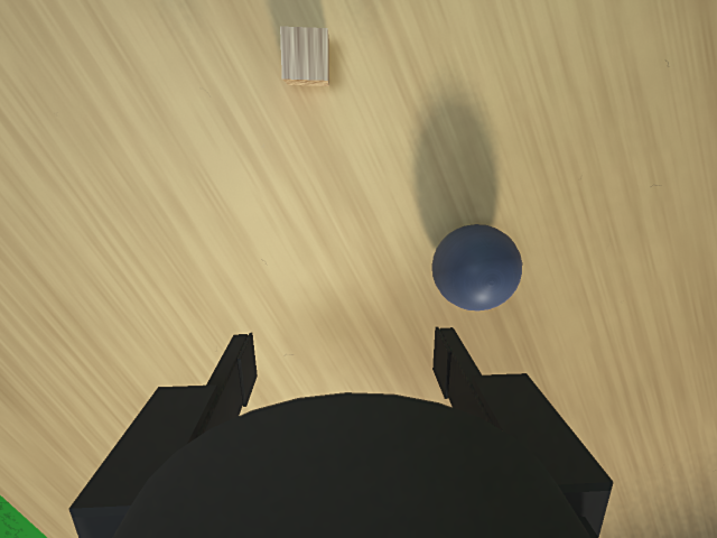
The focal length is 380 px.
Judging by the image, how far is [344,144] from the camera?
0.618 feet

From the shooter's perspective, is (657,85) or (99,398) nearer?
(657,85)

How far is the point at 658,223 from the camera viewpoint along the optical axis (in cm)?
20.9

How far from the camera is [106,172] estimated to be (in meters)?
0.188

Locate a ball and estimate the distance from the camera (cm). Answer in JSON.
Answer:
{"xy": [476, 267], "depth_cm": 16.9}

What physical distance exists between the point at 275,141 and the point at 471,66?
100mm

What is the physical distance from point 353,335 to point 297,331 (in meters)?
0.033

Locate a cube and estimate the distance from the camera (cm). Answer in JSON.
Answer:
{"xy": [305, 56], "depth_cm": 15.8}

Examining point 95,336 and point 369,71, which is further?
point 95,336

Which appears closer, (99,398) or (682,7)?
(682,7)

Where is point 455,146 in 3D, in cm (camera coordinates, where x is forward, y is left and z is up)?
(19.1, -4.9, 6.1)

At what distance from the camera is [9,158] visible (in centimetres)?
18.4

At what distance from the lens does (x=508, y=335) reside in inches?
8.96

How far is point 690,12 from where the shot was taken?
0.578 feet

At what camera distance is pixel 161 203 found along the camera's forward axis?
194 millimetres

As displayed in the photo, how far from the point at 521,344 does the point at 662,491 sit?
17.3 cm

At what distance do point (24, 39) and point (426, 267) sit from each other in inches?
8.47

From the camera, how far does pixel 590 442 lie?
257 millimetres

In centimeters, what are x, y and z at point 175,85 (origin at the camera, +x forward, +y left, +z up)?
(17.7, 8.5, 8.5)
